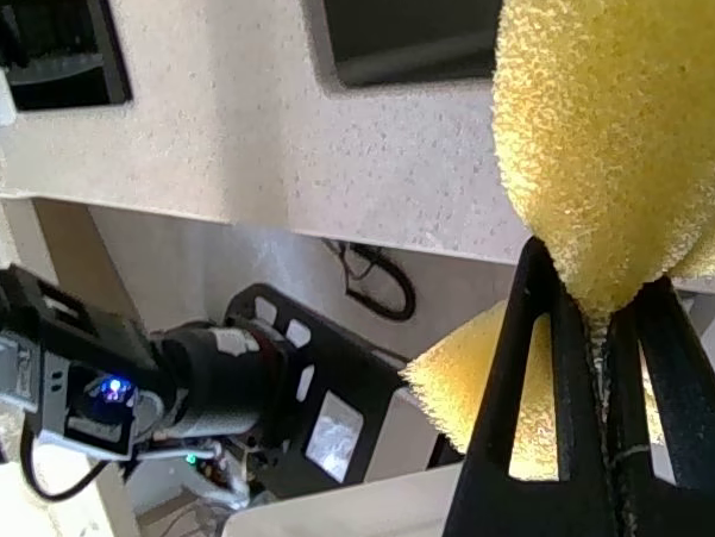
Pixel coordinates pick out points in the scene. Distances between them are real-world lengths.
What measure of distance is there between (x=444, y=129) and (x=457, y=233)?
2.46 inches

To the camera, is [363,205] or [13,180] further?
[13,180]

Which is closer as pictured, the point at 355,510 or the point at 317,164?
the point at 355,510

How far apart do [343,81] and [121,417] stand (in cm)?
28.0

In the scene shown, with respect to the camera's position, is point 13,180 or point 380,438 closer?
point 380,438

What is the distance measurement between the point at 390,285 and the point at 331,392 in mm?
1371

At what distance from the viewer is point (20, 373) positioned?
0.53m

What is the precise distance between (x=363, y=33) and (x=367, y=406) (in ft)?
0.91

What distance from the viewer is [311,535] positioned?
0.35 meters

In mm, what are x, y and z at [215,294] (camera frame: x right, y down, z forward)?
(-467, 87, 2771)

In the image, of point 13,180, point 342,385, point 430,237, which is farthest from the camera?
point 13,180

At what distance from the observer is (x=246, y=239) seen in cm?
250.3

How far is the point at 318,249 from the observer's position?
2200 mm

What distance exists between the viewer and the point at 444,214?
46.1 cm

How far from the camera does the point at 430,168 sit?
458mm

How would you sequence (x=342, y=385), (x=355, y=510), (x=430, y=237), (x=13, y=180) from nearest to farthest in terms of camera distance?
(x=355, y=510) → (x=430, y=237) → (x=342, y=385) → (x=13, y=180)

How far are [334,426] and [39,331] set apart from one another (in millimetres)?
226

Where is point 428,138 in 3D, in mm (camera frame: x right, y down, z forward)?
(43, -77, 449)

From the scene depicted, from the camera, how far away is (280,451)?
677 millimetres

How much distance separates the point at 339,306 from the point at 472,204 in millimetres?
1769

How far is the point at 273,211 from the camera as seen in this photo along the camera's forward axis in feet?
2.02

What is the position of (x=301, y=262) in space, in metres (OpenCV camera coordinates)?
(-0.150, -0.020, 2.300)

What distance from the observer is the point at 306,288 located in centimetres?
230.5
